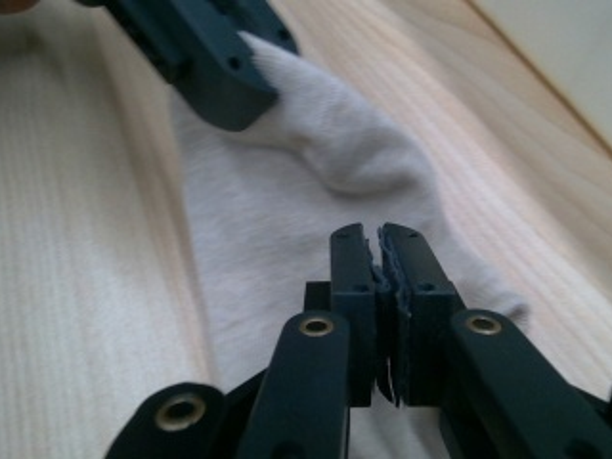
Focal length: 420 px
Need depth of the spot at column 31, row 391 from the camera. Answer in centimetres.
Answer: Approx. 11.9 centimetres.
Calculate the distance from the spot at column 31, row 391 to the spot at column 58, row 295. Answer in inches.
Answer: Approx. 1.1 inches.
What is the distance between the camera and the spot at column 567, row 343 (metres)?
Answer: Approx. 0.119 metres.
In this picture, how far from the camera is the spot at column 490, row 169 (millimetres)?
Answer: Approx. 153 millimetres.
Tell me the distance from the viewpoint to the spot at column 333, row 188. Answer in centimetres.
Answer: Approx. 11.4 centimetres.
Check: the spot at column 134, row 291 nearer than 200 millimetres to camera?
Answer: Yep.
